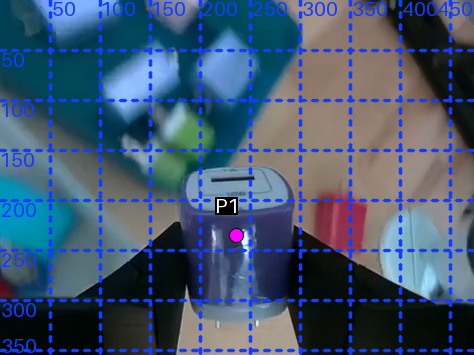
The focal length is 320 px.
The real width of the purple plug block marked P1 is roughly three centimetres.
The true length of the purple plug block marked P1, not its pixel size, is four centimetres.
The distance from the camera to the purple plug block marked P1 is eight centimetres.
